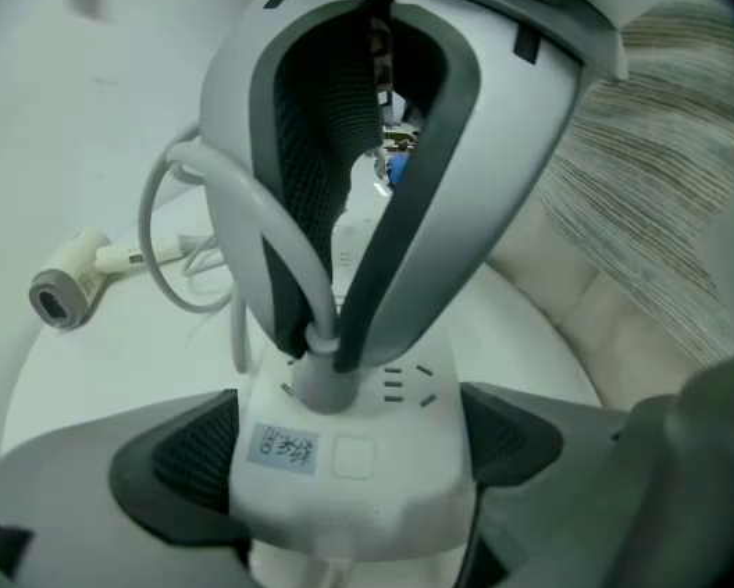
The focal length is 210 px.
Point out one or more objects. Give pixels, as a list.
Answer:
- hair dryer (71, 284)
- power strip (373, 508)
- plug (320, 380)
- cord (145, 220)

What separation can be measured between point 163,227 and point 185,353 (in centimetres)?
29.4

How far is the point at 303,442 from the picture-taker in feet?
0.230

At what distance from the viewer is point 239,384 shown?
0.340ft

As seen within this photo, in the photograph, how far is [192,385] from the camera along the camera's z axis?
9.7 cm

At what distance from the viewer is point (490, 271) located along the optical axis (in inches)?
8.05

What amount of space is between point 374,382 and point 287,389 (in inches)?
1.54

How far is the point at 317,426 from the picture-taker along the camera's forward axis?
7.5 cm

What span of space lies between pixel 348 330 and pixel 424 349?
0.142ft

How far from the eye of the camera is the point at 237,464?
50mm

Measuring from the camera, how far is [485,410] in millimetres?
59

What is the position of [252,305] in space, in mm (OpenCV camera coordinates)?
(-37, 4, 62)

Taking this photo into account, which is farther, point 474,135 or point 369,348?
point 369,348

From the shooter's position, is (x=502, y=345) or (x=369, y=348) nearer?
(x=369, y=348)

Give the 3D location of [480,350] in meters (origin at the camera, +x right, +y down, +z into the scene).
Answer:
(0.078, 0.039, 0.133)

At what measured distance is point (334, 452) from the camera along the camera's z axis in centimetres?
6.8

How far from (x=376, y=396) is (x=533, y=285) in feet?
0.615
